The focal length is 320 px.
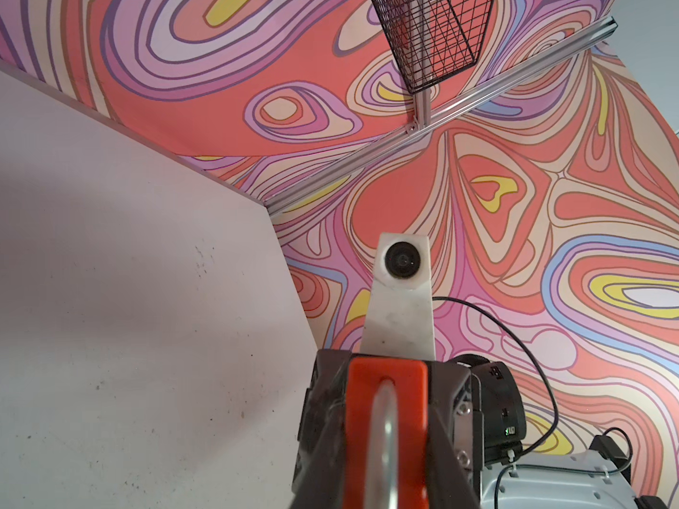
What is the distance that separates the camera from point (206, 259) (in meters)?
0.520

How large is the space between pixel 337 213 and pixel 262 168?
8.55 inches

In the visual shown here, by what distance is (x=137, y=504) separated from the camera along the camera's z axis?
0.292 m

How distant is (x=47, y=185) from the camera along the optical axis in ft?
1.125

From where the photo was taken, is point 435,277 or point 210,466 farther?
point 435,277

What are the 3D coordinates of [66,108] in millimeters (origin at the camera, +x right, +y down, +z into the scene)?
(-307, -157, 403)

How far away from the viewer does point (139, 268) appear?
1.302 feet

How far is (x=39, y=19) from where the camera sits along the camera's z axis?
14.22 inches

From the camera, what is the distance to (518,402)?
0.749 feet

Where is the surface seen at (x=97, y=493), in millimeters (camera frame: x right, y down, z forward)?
(-180, 168, 271)

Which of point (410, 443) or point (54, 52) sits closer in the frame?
point (410, 443)

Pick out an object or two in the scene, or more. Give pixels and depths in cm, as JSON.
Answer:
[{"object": "shackle", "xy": [383, 455], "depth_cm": 6.7}]

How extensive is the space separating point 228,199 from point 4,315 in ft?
1.380

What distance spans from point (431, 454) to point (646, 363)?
838mm

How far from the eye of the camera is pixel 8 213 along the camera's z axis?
30.2cm

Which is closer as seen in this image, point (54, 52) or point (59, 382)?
point (59, 382)

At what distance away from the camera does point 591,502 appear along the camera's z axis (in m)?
0.264

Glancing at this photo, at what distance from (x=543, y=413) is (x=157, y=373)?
721 mm
